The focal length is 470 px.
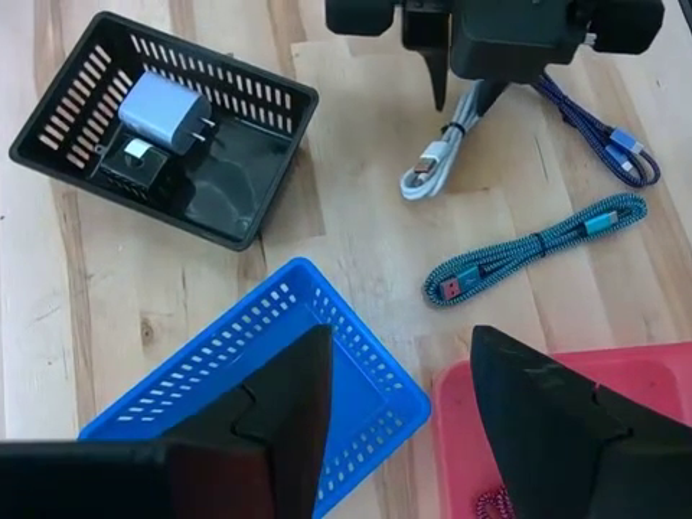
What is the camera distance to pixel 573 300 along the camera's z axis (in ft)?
1.033

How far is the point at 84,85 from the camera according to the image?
1.001 feet

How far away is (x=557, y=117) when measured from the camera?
34.6 cm

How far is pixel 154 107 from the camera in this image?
12.34 inches

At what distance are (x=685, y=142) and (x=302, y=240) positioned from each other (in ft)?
0.975

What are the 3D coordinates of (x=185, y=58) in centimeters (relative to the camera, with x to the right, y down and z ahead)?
(-10.4, -13.0, 30.6)

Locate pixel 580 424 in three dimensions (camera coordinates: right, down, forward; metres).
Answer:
(0.032, 0.022, 0.061)

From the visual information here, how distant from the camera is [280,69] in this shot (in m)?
0.353

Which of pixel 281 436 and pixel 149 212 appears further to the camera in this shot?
pixel 149 212

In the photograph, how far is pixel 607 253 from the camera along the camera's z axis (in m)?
0.322

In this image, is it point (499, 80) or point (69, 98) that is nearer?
point (499, 80)

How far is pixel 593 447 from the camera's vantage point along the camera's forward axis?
58mm

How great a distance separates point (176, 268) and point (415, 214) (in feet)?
0.551

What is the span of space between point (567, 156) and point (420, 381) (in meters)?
0.197

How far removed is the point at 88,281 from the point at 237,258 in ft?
0.326

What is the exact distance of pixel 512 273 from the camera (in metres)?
0.319

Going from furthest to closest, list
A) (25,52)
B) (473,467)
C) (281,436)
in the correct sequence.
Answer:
(25,52) > (473,467) > (281,436)
